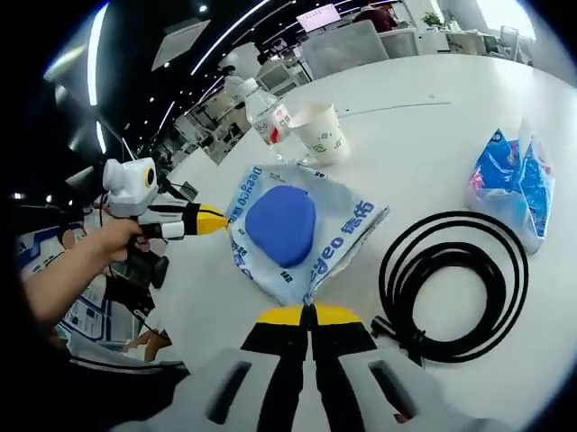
* **the desk at [424, 125] → the pouch at [298, 232] length:** 269 mm
* **Euclidean distance the spot at [352, 243] to the spot at [215, 299]:** 233 mm
* **measured distance the spot at [328, 59] to the spot at [294, 274]:** 1157 mm
* **direct distance the spot at [172, 247]–the spot at [289, 84]:** 2731 mm
